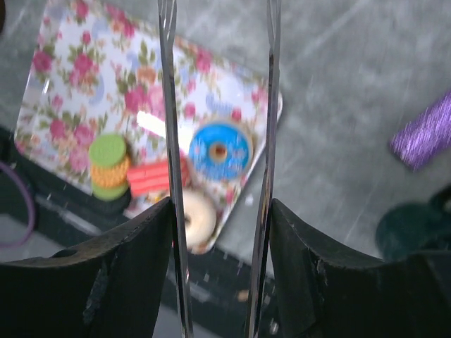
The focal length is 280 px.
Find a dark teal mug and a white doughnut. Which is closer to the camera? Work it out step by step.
Dark teal mug: at (414, 227), depth ≈ 26.2 cm
White doughnut: at (199, 209), depth ≈ 30.5 cm
Compare the depths: 26.2 < 30.5
Closer to the camera: dark teal mug
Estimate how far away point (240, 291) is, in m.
0.348
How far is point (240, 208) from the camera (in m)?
0.330
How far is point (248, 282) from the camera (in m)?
0.343
